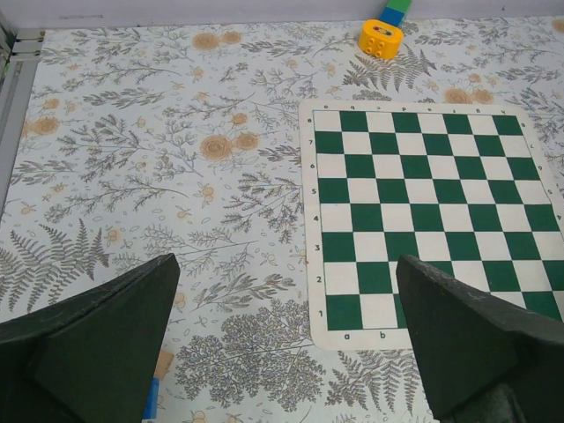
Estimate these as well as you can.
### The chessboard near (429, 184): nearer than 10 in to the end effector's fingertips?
no

